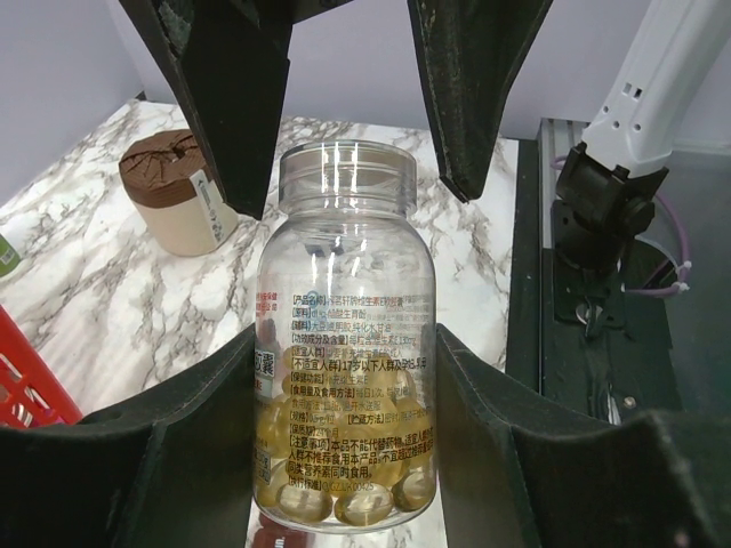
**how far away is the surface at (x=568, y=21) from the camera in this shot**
I'd estimate 24.2 in.

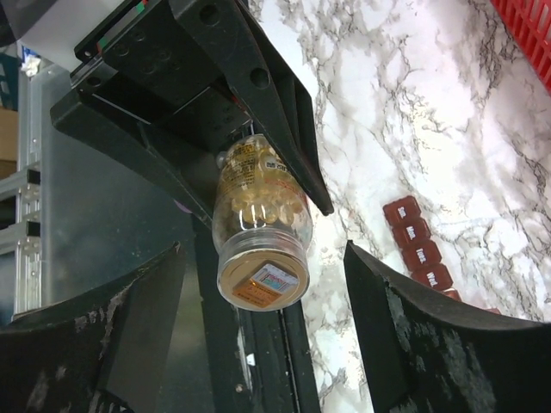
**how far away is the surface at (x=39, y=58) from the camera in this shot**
I'd estimate 31.7 in.

